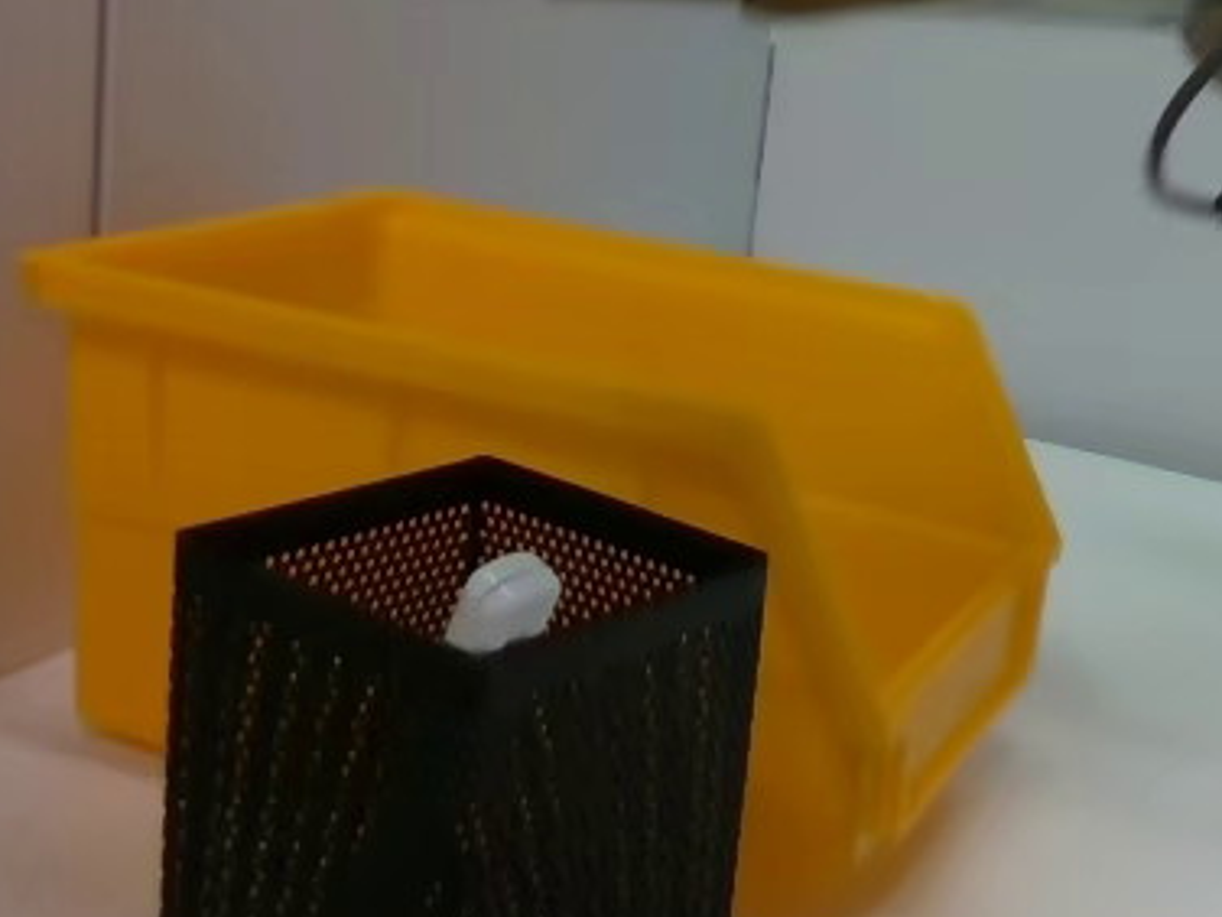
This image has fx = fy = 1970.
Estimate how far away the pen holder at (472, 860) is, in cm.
32.9
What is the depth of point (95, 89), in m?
0.501
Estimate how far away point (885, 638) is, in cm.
52.4
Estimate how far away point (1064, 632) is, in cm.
63.3
